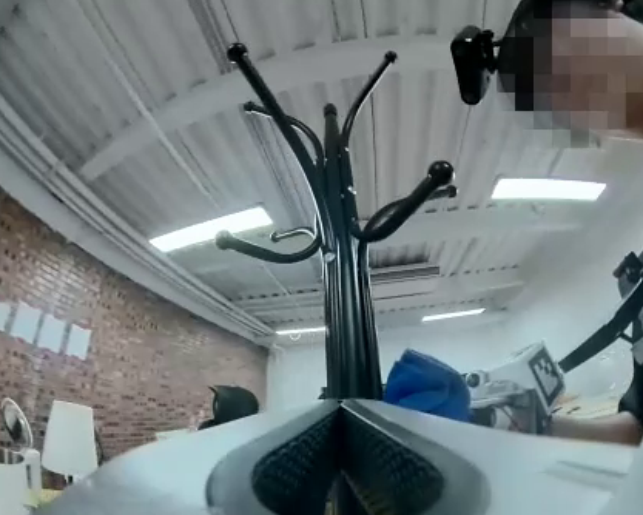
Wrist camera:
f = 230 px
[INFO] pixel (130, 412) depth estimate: 1.858 m
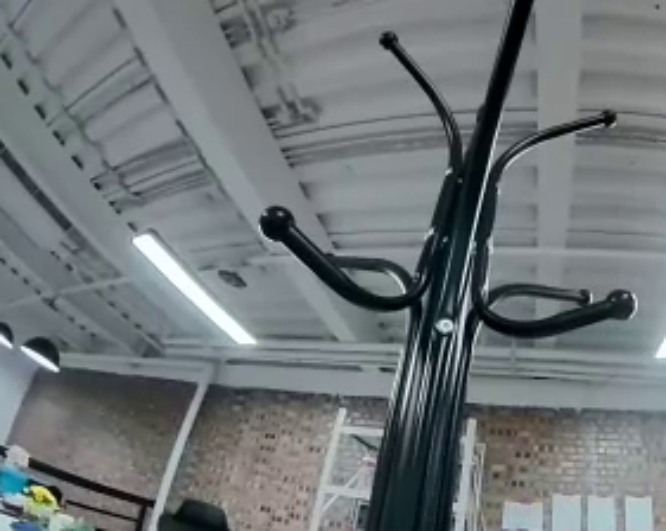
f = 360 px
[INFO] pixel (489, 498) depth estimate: 2.065 m
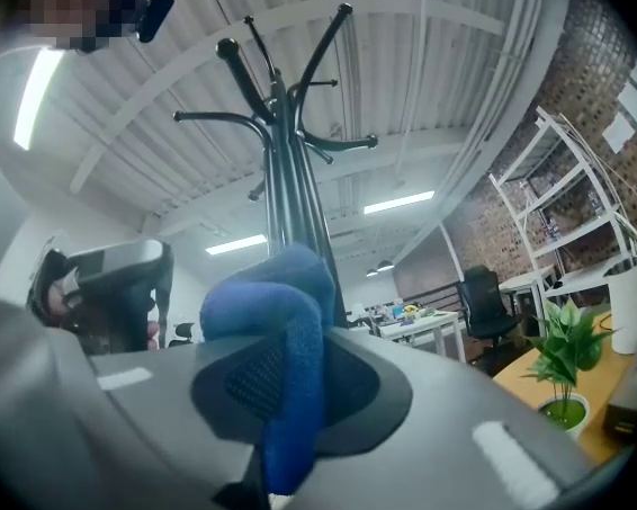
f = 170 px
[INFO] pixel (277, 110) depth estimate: 0.189 m
